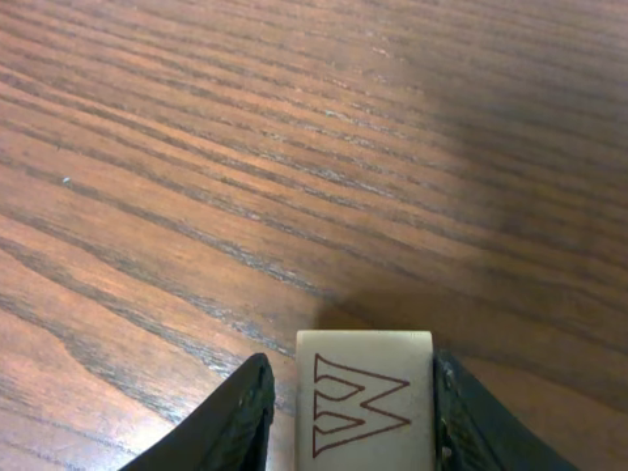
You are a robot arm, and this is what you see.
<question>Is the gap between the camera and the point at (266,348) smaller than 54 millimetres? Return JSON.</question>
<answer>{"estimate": false}</answer>
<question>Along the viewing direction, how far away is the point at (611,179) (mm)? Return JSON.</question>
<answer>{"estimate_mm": 126}</answer>
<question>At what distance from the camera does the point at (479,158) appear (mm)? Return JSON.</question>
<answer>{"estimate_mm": 131}</answer>
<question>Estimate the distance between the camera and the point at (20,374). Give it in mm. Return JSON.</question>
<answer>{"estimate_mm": 126}</answer>
